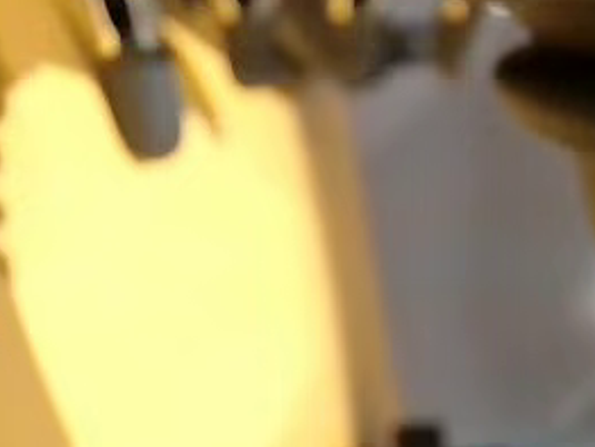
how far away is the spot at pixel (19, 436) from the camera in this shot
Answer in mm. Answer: Around 113 mm.
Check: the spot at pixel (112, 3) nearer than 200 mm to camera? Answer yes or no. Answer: Yes.
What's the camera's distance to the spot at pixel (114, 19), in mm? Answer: The spot at pixel (114, 19) sits about 124 mm away.
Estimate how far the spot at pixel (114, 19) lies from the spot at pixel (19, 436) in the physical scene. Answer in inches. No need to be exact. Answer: Roughly 3 in in a straight line.
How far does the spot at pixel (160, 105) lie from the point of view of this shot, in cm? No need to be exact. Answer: Maybe 15 cm.
